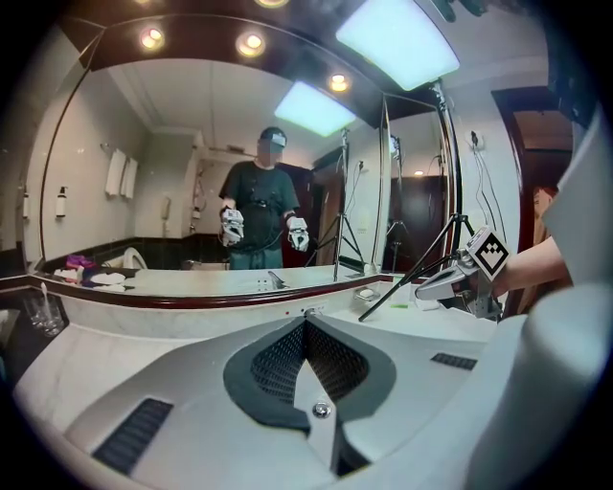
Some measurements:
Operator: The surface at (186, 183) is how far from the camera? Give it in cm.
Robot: Looks like 127 centimeters.
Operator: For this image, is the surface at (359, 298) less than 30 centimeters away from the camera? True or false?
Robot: false
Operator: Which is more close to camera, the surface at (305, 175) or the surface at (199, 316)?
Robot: The surface at (199, 316) is nearer the lens.
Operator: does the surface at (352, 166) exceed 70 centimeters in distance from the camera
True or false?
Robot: true
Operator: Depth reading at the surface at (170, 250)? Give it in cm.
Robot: That's 128 centimeters.
